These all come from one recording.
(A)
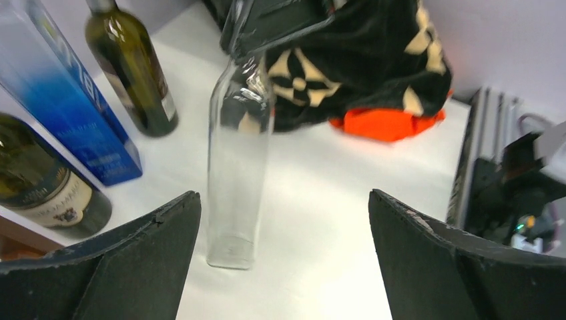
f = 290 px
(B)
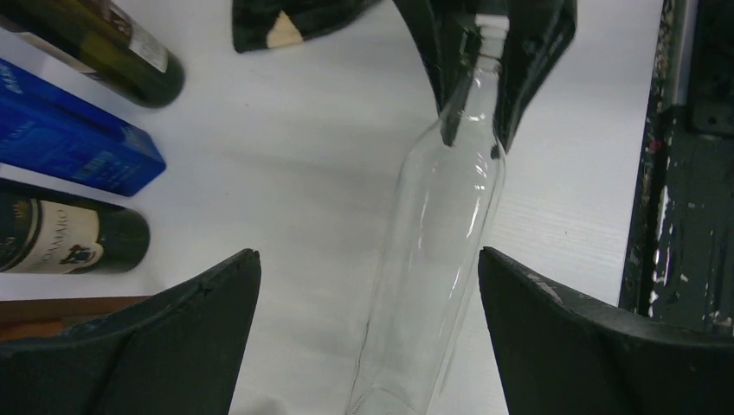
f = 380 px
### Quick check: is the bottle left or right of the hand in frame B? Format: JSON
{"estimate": "left"}

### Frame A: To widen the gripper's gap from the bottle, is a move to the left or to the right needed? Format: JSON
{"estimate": "right"}

